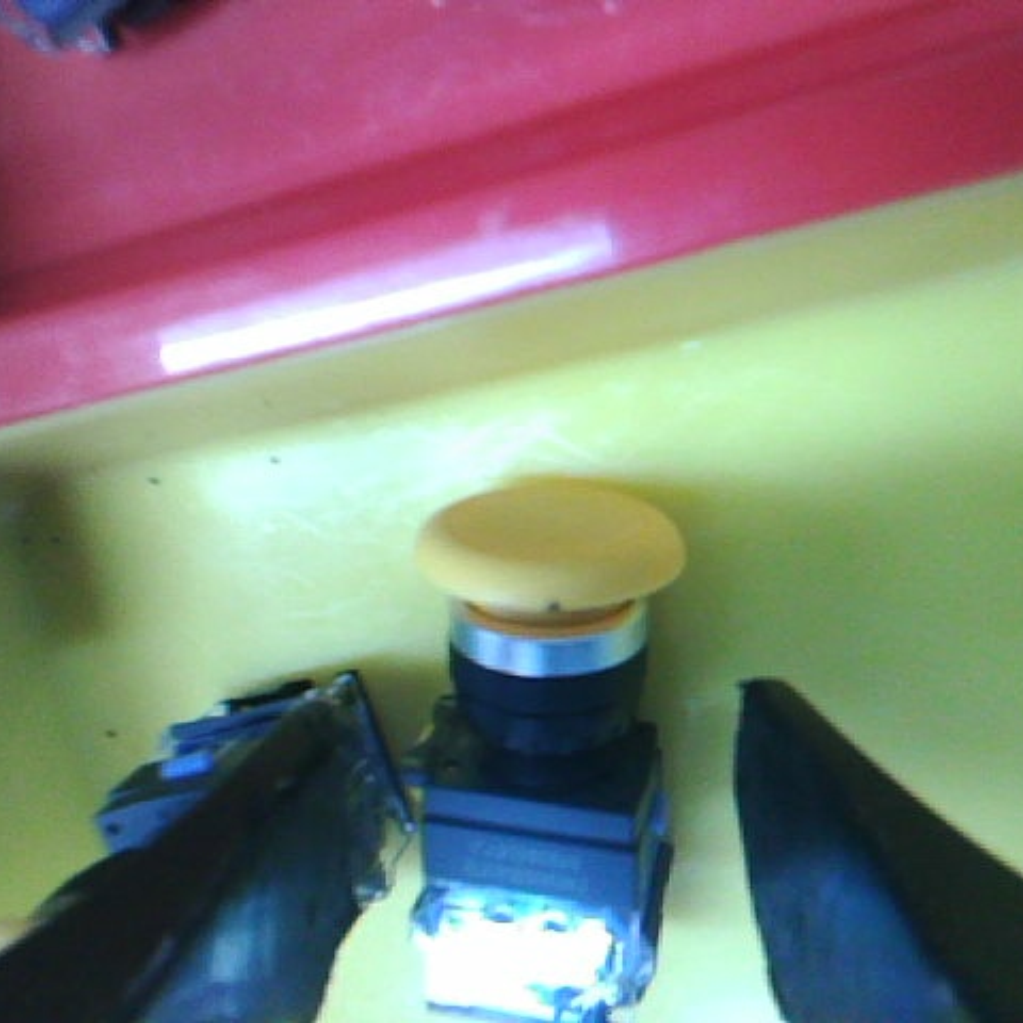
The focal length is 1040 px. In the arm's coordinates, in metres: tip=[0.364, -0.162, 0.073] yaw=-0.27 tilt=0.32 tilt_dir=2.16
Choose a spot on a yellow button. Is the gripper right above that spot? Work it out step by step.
Yellow button: pixel (548, 548)
Going straight down, the gripper lands at: (601, 679)
Error right in the image ~ -0.007 m
Error up in the image ~ 0.019 m
Image right, in the arm's axes = (cos(yaw), sin(yaw)) = (cos(-0.27), sin(-0.27)) = (0.964, -0.267)
Image up, in the arm's axes = (-sin(yaw), cos(yaw)) = (0.267, 0.964)
Move = error right * image right + error up * image up = -0.007 * (0.964, -0.267) + 0.019 * (0.267, 0.964) = (-0.002, 0.020) m
Target = tip + move = (0.364, -0.162) + (-0.002, 0.020) = (0.362, -0.142) m
Distance to move = sqrt((-0.002)**2 + 0.020**2) = 0.02010 m
Lined up (within 0.02 m)? 0.02010 >= 0.02, so no
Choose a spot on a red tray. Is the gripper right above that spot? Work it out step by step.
Red tray: pixel (284, 175)
Going straight down, the gripper lands at: (601, 679)
Error right in the image ~ -0.053 m
Error up in the image ~ 0.075 m
Image right, in the arm's axes = (cos(yaw), sin(yaw)) = (cos(-0.27), sin(-0.27)) = (0.964, -0.267)
Image up, in the arm's axes = (-sin(yaw), cos(yaw)) = (0.267, 0.964)
Move = error right * image right + error up * image up = -0.053 * (0.964, -0.267) + 0.075 * (0.267, 0.964) = (-0.031, 0.086) m
Target = tip + move = (0.364, -0.162) + (-0.031, 0.086) = (0.333, -0.076) m
Distance to move = sqrt((-0.031)**2 + 0.086**2) = 0.091 m
Lined up (within 0.02 m)? 0.091 >= 0.02, so no
